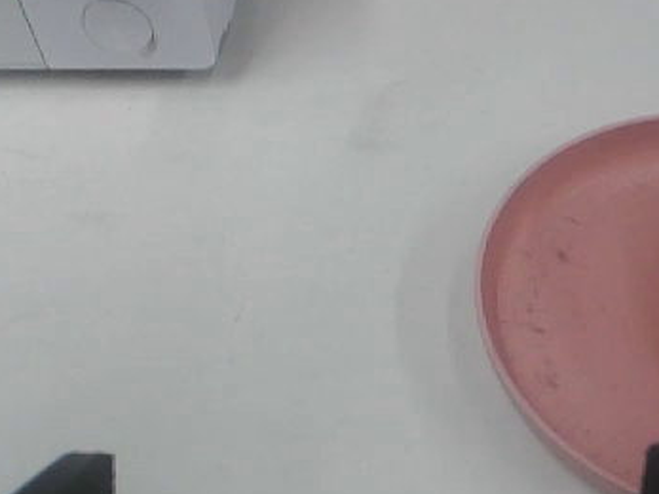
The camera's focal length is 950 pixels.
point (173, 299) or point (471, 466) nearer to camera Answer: point (471, 466)
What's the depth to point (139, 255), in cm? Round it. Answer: 45
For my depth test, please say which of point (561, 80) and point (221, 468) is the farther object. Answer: point (561, 80)
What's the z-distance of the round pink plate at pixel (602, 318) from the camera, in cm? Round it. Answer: 41
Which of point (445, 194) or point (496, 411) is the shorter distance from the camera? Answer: point (496, 411)
